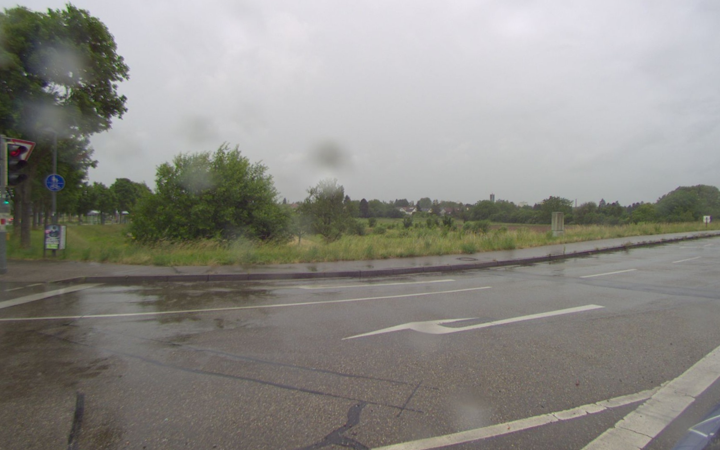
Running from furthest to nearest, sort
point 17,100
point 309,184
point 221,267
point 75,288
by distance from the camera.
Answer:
point 309,184, point 17,100, point 221,267, point 75,288

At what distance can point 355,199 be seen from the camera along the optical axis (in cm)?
4958

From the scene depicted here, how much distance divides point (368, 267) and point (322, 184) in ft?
115

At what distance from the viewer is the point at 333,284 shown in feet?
33.3

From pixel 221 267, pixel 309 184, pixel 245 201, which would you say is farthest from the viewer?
pixel 309 184

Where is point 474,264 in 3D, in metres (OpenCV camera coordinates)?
(3.52, 1.16, 13.82)

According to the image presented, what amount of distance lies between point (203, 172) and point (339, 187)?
2754 cm

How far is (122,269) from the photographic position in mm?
11990

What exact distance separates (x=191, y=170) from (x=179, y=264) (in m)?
11.0

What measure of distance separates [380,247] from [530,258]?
514 centimetres

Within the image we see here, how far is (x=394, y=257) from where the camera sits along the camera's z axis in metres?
14.8

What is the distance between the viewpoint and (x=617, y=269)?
493 inches

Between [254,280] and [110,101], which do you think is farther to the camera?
[110,101]

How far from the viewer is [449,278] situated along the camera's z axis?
1103 cm

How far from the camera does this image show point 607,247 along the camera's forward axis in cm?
1912

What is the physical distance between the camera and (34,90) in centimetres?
1495

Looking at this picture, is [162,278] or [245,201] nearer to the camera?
[162,278]

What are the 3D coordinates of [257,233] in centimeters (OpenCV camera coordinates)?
(-508, 37, 2178)

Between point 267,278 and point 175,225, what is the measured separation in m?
11.2

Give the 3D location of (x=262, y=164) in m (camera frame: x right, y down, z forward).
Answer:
(-5.30, -3.17, 23.72)

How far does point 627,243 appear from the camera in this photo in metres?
20.7

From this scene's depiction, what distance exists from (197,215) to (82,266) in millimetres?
7316

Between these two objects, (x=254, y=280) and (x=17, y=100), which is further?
(x=17, y=100)
